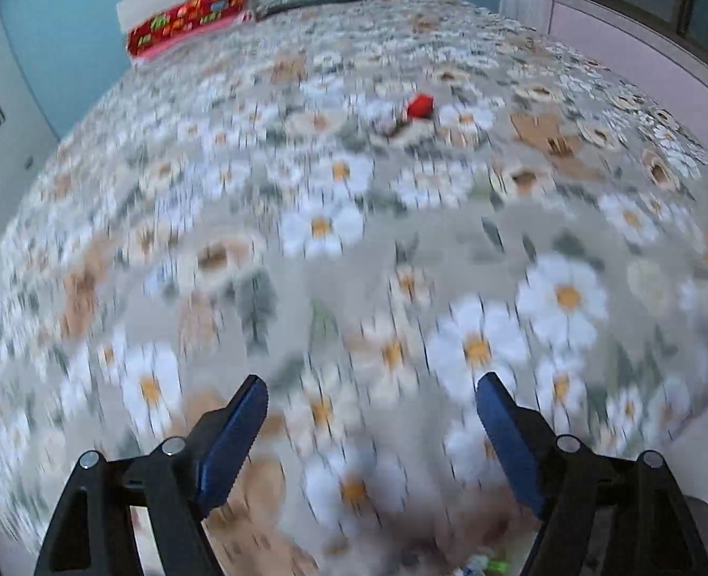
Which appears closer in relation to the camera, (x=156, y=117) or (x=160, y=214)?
(x=160, y=214)

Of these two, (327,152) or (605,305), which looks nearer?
(605,305)

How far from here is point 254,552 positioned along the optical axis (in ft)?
0.540

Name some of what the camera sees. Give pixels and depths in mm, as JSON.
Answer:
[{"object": "flowered bed cover", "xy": [371, 239], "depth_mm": 274}]

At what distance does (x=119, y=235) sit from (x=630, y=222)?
59.9 centimetres

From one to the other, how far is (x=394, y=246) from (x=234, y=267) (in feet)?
0.465

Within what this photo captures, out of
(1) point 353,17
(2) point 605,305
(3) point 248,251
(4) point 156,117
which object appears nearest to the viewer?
(2) point 605,305

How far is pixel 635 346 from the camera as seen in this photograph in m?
0.180

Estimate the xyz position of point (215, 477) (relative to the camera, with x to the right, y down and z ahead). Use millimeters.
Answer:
(-38, 50, 71)

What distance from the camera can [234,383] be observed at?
0.706 ft

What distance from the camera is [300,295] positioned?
250mm

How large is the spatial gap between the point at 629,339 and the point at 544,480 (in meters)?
0.207

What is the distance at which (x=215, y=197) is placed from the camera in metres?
0.337

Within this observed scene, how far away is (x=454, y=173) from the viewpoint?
307 mm

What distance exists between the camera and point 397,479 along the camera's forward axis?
172mm

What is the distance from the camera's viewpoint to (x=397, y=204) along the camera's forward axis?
29.6 cm

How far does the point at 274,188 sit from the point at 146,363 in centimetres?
21.6

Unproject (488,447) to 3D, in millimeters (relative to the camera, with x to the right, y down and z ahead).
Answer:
(84, 100, 175)
